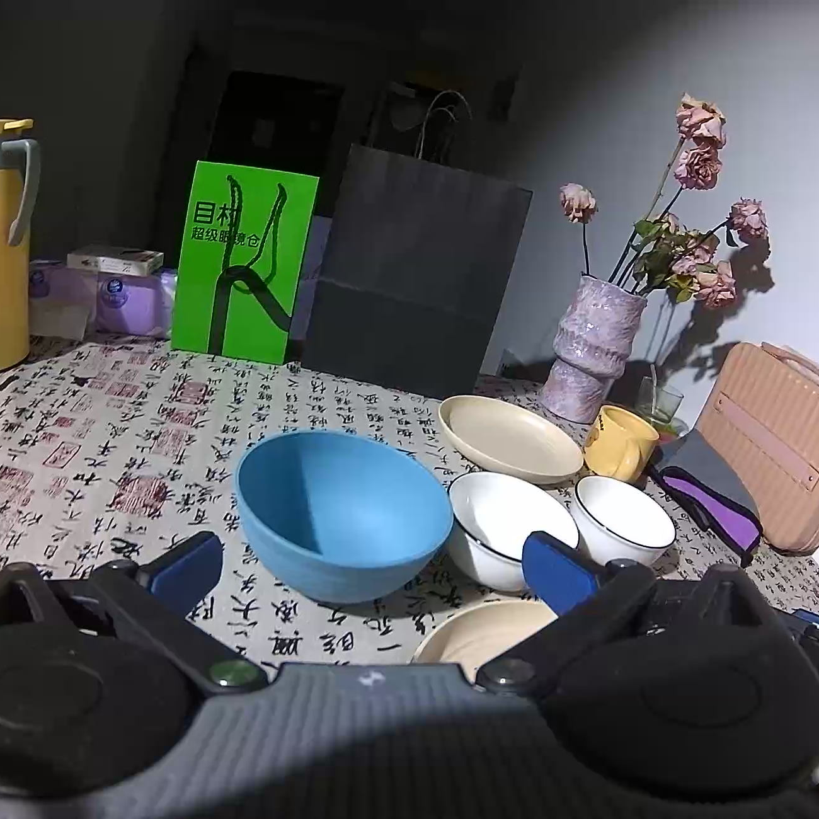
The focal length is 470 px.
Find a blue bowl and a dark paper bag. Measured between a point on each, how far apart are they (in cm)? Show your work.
Blue bowl: at (341, 514), depth ≈ 39.7 cm
Dark paper bag: at (414, 271), depth ≈ 64.7 cm
Difference in the image plane ≈ 30.4 cm
Depth difference = 64.7 - 39.7 = 25.0 cm
Straight-line distance = √(difference in the image plane² + depth difference²) = √(30.4² + 25.0²) = 39.4 cm
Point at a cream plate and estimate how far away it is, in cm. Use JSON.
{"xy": [508, 438], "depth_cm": 64.7}
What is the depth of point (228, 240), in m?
0.610
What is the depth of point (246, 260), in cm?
62.6
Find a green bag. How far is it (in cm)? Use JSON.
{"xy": [244, 265], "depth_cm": 62.9}
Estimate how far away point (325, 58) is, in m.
3.188
